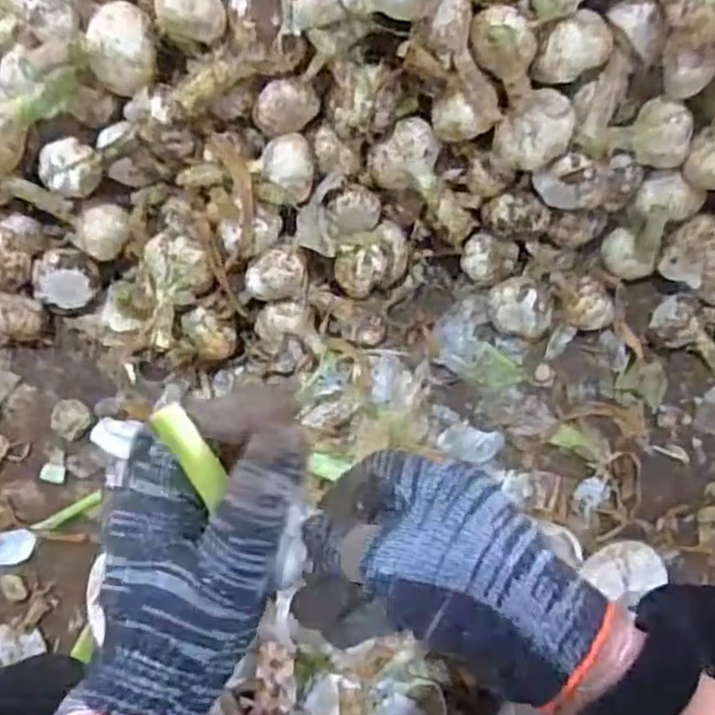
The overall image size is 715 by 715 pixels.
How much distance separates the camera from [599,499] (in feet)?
2.12

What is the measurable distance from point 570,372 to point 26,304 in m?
0.49

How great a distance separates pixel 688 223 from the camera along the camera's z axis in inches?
25.03

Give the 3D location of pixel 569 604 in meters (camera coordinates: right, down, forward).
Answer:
(0.075, 0.088, 0.246)

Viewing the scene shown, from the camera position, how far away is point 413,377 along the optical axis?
60.8 centimetres

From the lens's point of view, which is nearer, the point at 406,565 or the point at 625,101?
the point at 406,565

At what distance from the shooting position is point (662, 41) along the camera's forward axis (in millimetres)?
574

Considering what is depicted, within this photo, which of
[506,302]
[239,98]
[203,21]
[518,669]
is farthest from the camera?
[506,302]

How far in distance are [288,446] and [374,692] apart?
35.7 cm

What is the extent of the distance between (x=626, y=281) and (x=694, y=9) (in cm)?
22.8

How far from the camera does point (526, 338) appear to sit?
682 mm

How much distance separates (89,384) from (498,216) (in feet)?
1.28

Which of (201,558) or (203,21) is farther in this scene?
(203,21)

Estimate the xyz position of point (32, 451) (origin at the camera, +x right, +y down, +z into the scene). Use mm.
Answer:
(-291, 85, 635)

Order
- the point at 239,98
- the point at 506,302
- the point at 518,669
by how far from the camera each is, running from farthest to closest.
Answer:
1. the point at 506,302
2. the point at 239,98
3. the point at 518,669

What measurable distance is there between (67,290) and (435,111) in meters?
0.34

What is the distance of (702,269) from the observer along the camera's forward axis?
0.64m

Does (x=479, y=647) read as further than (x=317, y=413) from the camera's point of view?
No

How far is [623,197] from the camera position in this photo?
62.6 centimetres

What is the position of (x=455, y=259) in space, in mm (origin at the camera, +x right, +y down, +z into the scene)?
(90, -88, 679)

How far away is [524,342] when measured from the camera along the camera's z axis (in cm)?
68.0

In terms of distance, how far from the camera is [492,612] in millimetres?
243

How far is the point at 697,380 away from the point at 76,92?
0.59 m
